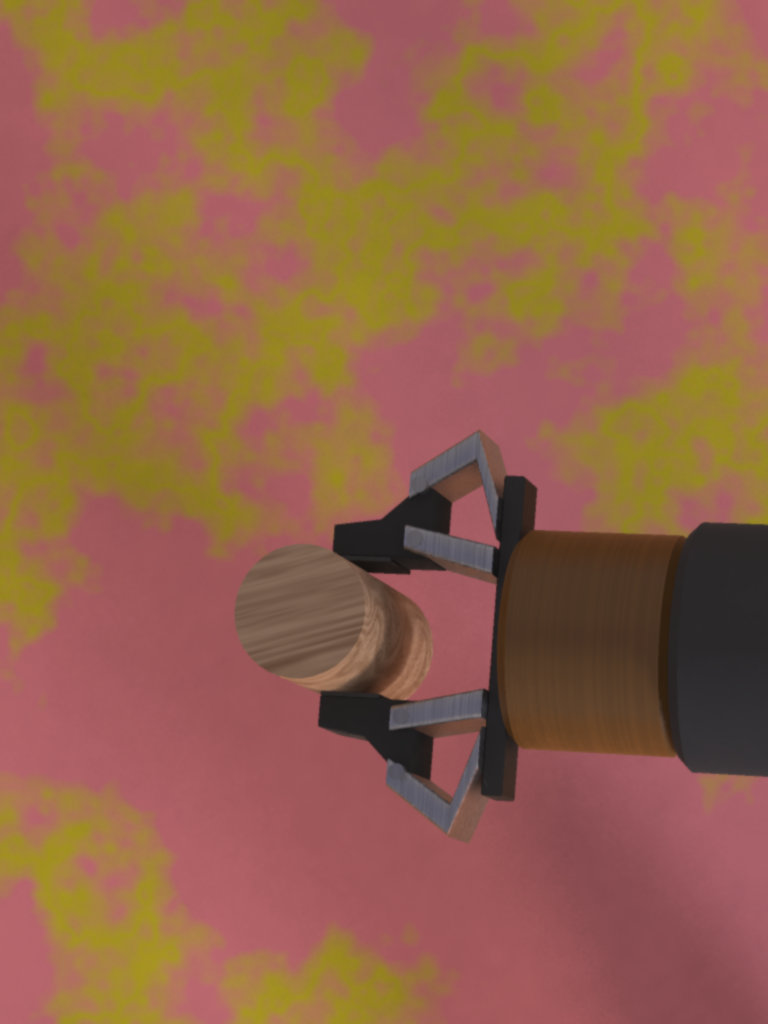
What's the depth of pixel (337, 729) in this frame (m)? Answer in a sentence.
I'd say 0.859 metres.
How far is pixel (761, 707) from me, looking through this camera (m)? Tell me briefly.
Approximately 0.813 metres.
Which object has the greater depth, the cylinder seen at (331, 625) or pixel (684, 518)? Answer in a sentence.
Pixel (684, 518) sits farther back.
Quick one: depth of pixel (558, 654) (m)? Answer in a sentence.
That's 0.828 metres.
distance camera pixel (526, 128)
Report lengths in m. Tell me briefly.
Estimated at 1.139 metres.
